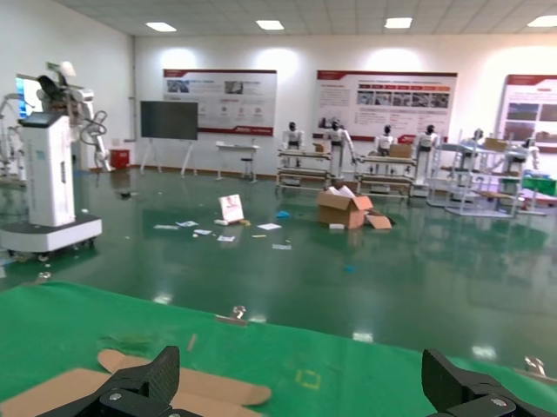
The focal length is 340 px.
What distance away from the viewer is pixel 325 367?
602mm

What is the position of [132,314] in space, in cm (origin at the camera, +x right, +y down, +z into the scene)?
(-32.0, 22.6, 73.4)

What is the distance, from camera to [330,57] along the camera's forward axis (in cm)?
660.0

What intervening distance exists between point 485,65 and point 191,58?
5.632 m

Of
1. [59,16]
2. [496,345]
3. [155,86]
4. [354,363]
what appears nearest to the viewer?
[354,363]

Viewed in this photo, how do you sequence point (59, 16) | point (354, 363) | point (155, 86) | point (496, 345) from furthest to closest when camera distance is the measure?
point (155, 86), point (59, 16), point (496, 345), point (354, 363)

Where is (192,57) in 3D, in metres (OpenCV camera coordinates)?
(-1.793, -3.139, 6.942)

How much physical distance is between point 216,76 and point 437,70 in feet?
14.061

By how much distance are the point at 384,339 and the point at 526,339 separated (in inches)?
37.15

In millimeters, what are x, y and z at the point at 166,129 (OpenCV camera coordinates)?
(-2464, -1776, 7374)

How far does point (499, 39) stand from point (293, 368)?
7.489 meters

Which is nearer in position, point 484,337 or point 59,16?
point 484,337

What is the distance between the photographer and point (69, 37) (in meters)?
6.114

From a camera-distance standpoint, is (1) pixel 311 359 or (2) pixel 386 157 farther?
(2) pixel 386 157

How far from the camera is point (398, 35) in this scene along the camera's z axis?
6.273m

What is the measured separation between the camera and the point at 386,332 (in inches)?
84.58

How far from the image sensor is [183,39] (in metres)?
6.935

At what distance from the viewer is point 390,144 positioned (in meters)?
6.397

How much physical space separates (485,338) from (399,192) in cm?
463.0

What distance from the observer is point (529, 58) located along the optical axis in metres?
5.955

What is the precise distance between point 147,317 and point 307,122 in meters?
6.533

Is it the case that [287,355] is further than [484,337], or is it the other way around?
[484,337]

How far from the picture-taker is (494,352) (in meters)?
2.004
